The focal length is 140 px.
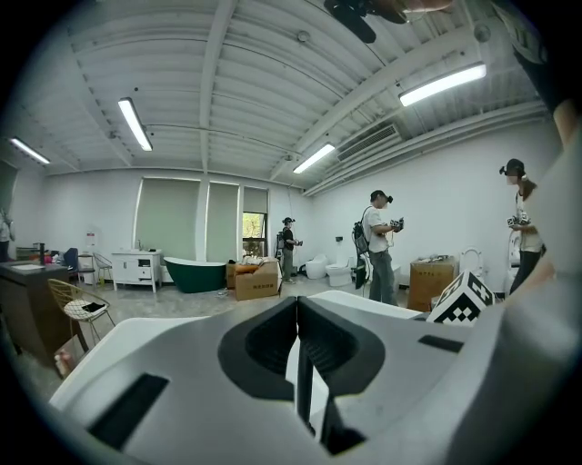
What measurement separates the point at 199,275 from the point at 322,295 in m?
2.282

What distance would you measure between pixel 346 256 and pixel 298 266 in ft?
4.854

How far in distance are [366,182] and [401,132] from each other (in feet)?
4.092

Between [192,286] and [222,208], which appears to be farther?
[222,208]

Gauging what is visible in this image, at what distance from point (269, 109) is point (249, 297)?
2.930m

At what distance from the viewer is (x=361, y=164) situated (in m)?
2.378

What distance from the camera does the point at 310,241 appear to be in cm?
419.1

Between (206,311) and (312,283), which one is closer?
(206,311)

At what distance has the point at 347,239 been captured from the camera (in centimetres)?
317.6

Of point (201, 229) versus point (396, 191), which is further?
point (201, 229)

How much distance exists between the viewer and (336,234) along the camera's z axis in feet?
11.388

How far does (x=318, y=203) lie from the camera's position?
13.515ft

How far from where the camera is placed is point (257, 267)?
7.407 feet

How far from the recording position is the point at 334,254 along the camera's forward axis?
11.612 ft

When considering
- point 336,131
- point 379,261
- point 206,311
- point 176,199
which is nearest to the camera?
point 379,261

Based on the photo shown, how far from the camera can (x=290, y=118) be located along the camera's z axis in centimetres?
174.3

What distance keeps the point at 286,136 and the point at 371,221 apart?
78.27 inches

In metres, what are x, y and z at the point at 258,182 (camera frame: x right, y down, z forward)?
(-0.947, -1.352, 3.597)

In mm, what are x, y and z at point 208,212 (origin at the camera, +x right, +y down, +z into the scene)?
(-2023, -435, 2976)

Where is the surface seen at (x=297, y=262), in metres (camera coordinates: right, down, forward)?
(0.138, 0.939, 3.956)

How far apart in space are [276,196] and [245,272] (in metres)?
2.382

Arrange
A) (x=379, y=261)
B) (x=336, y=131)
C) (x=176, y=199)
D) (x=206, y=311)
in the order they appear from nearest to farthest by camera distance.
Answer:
1. (x=379, y=261)
2. (x=206, y=311)
3. (x=336, y=131)
4. (x=176, y=199)

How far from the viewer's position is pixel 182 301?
5.799 feet
